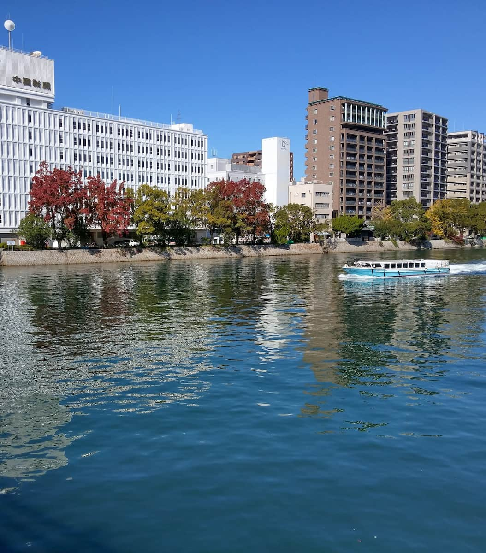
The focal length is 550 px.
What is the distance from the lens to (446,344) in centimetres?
2855

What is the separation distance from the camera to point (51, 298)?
47.6 meters

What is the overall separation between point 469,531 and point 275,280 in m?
54.0

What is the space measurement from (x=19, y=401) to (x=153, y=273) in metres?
55.6

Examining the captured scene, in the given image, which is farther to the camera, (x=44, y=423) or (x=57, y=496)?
(x=44, y=423)

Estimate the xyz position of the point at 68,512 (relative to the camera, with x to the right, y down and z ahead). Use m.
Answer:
(-3.74, 5.04, 11.75)

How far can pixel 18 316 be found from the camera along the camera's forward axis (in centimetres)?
3797

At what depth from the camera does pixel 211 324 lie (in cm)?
3469

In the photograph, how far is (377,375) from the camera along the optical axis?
22156 millimetres

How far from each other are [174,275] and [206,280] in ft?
29.2

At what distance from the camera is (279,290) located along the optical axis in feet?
179

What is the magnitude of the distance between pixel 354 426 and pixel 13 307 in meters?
33.9

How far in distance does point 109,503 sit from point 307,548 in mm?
4430

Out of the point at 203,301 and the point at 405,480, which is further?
the point at 203,301

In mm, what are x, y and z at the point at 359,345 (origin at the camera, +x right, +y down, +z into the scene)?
(5961, 3539, 28062)

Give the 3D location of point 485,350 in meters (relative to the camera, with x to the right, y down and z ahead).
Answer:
(11.86, 3.64, 26.88)

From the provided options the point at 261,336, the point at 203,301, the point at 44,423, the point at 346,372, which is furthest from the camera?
the point at 203,301

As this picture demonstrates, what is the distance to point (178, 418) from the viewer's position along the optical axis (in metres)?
17.2

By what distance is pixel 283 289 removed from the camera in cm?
5538

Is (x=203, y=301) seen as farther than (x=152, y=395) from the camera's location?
Yes

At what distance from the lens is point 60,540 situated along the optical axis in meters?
10.7

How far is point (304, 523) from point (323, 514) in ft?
1.77

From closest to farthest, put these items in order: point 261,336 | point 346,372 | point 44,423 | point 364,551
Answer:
point 364,551 < point 44,423 < point 346,372 < point 261,336
